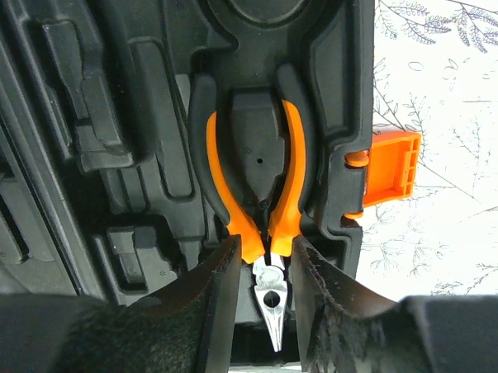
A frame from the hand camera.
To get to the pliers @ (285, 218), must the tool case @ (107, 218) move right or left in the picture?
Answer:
right
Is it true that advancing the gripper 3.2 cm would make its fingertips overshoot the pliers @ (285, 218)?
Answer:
yes
